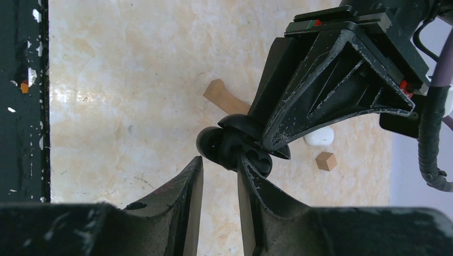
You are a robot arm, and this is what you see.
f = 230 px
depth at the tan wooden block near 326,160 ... 42.5 centimeters
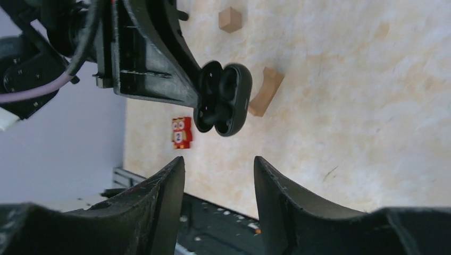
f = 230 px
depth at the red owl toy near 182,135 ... 50.0 centimeters
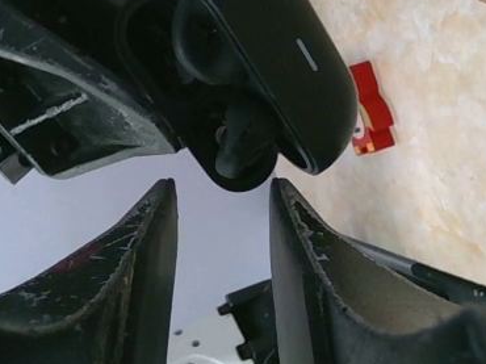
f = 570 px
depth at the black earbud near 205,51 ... 14.0 centimeters
